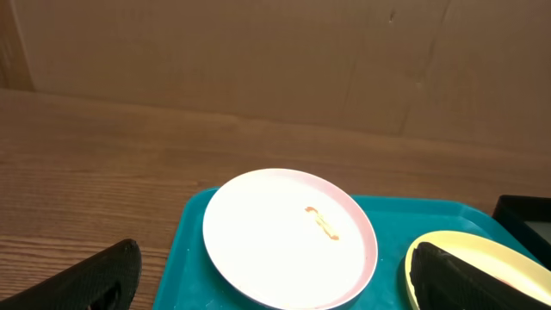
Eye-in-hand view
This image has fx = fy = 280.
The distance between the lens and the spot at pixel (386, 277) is 0.290 meters.
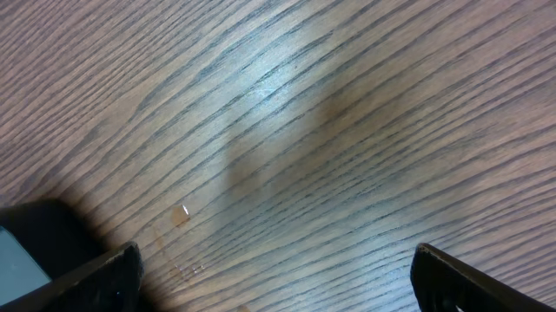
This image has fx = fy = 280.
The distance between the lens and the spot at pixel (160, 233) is 0.186 meters.
